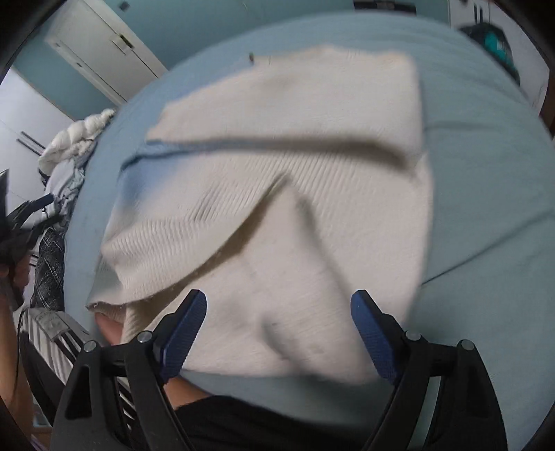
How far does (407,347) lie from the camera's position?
0.067m

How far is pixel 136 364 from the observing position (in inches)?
2.13

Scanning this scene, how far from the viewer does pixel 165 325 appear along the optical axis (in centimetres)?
8.2

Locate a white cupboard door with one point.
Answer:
(101, 45)

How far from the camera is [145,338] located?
0.070 meters

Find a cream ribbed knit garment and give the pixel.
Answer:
(278, 173)

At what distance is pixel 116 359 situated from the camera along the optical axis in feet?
0.188

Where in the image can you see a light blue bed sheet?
(486, 180)

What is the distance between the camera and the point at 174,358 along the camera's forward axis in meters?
0.073
